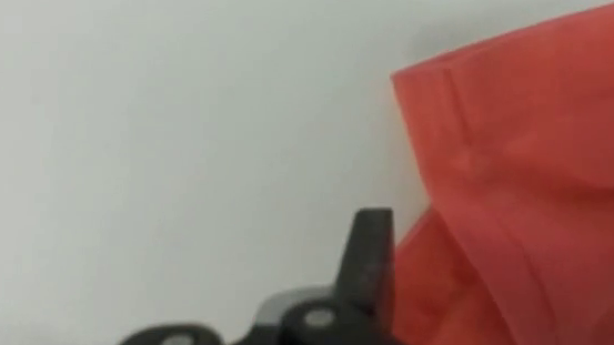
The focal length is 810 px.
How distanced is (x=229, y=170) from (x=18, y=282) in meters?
0.057

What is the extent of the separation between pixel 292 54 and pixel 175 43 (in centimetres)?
2.6

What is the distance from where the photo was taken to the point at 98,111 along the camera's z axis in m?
0.197

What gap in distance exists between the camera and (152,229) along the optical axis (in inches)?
8.13

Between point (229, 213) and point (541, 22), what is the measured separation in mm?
89

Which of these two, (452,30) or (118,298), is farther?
(118,298)

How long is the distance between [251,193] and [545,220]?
7.1cm

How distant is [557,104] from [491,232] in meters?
0.033

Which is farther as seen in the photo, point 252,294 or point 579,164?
point 252,294

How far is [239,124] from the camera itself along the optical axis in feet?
0.650

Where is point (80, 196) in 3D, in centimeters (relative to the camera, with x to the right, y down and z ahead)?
(-5.2, 0.5, 20.4)

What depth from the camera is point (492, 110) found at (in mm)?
180

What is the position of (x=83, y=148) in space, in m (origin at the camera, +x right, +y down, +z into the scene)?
(-0.050, -0.006, 0.200)

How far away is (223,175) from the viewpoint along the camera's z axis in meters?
0.202

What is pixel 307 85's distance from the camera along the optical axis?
0.195m

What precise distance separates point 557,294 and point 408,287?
3.5 centimetres

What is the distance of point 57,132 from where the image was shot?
19.9 cm

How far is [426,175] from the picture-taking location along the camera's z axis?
0.184 meters

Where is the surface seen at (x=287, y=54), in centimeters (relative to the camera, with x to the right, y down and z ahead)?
(-0.4, -2.8, 19.3)

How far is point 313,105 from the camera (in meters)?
0.196
